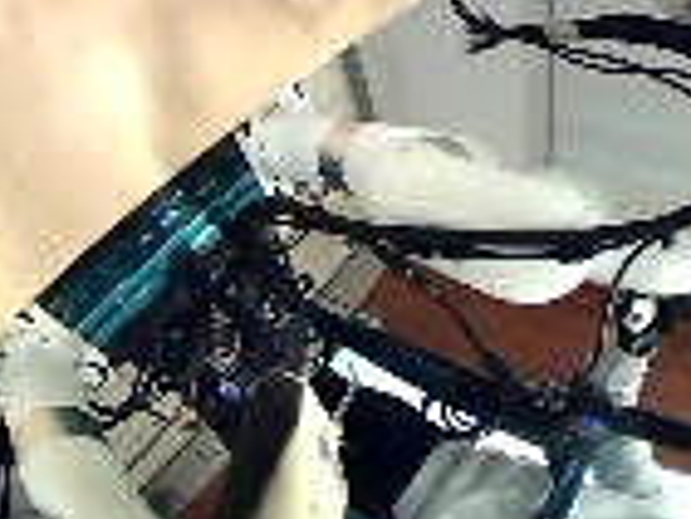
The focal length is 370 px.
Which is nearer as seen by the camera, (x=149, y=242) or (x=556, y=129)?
(x=149, y=242)

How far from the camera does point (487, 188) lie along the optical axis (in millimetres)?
312

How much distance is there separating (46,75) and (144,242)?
0.235 meters

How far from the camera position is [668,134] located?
83.4cm

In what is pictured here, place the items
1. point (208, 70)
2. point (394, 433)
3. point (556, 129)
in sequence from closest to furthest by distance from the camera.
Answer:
1. point (208, 70)
2. point (394, 433)
3. point (556, 129)

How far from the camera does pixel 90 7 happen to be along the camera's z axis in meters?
0.241

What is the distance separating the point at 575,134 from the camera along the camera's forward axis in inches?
41.34

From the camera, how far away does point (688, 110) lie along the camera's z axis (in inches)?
29.11

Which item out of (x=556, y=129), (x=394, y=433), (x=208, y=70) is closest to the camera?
(x=208, y=70)

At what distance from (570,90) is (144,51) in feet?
3.772

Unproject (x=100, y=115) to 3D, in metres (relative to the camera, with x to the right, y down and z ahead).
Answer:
(-0.237, -0.124, 0.296)

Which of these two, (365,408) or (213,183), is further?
(365,408)

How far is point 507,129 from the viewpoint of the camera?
3.973 ft

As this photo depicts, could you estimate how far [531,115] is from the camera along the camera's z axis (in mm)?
1100

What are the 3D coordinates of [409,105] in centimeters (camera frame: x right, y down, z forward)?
(26.3, -61.9, 140.7)

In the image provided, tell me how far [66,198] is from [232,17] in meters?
0.265

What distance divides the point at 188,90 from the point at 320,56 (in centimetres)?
20.8

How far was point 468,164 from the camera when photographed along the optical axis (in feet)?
1.102

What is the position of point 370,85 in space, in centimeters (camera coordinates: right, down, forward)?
(10.4, -73.0, 145.2)

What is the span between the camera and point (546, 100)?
1.023m

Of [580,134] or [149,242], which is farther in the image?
[580,134]

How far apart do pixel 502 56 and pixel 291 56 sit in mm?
885

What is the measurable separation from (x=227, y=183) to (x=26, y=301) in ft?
0.945
